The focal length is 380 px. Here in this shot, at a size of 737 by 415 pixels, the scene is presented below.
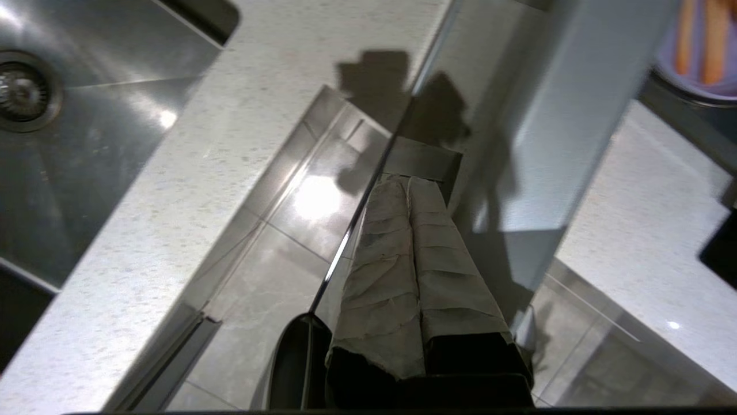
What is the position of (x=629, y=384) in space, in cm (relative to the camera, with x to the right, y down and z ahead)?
(94.5, 63.0, 136.2)

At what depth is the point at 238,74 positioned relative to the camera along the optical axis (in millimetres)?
367

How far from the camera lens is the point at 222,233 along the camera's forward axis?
0.385 metres

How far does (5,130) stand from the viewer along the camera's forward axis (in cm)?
52.0

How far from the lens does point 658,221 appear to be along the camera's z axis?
43.7 centimetres

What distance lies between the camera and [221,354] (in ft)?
4.002

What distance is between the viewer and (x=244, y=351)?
122.4 cm

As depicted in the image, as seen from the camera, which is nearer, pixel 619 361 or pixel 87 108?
pixel 87 108

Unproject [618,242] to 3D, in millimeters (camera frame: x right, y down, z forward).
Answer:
(289, 36, 435)

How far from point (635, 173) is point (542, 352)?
1100 millimetres

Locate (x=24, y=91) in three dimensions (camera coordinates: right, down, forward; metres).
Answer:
(-0.478, -0.166, 0.512)

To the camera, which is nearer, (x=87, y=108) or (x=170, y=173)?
(x=170, y=173)

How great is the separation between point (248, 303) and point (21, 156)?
776 millimetres

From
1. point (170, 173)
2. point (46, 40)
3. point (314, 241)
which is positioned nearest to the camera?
point (170, 173)

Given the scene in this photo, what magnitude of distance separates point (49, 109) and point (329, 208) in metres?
0.751

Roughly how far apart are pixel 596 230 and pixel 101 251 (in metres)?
0.531

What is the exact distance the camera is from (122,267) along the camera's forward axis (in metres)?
0.376

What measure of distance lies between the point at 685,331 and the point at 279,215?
0.998 meters

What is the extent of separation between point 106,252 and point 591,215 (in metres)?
0.520

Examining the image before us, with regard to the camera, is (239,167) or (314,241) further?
(314,241)

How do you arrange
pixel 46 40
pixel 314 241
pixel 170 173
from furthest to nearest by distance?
1. pixel 314 241
2. pixel 46 40
3. pixel 170 173

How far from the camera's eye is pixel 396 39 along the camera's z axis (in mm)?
376

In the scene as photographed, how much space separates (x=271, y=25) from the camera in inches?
14.30
